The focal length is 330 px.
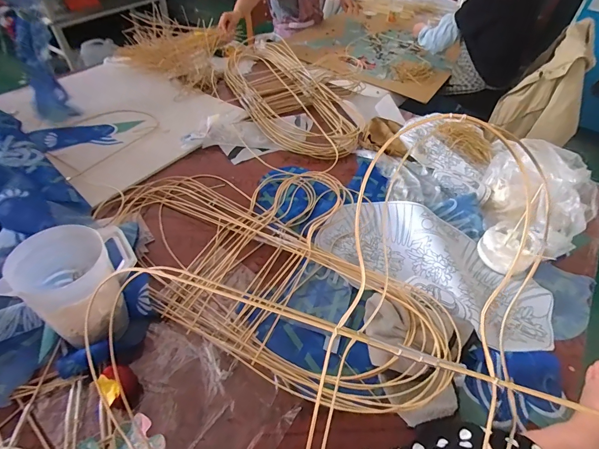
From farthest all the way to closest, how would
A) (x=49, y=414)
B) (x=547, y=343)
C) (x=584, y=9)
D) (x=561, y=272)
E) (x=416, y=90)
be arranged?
(x=584, y=9)
(x=416, y=90)
(x=561, y=272)
(x=547, y=343)
(x=49, y=414)

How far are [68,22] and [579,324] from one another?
301.1cm

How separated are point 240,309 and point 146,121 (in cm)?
78.6

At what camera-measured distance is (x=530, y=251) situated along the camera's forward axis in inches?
29.97

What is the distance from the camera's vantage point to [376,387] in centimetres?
57.5

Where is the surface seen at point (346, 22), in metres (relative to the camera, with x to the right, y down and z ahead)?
(0.273, -1.190, 1.900)

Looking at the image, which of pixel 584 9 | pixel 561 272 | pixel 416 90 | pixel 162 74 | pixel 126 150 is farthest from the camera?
pixel 584 9

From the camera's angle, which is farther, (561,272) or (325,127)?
(325,127)

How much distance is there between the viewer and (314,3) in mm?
1839

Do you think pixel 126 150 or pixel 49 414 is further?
pixel 126 150

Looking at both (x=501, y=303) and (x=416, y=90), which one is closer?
(x=501, y=303)

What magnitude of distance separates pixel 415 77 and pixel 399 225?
0.98 meters

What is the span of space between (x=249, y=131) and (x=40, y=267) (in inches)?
27.70

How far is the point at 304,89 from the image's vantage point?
1252 mm

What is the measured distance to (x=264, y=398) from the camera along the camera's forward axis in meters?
0.59

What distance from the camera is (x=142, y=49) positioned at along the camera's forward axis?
1336 mm

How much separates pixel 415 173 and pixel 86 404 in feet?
2.97

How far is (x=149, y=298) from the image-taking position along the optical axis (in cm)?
65.4

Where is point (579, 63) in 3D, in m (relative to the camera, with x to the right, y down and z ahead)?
(0.970, -0.561, 1.143)

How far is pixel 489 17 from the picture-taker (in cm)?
138.5

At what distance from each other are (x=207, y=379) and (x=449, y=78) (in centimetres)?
161.7

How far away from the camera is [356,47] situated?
65.38 inches

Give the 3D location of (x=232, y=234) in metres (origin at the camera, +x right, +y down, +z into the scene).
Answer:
(-0.163, 0.023, 0.805)
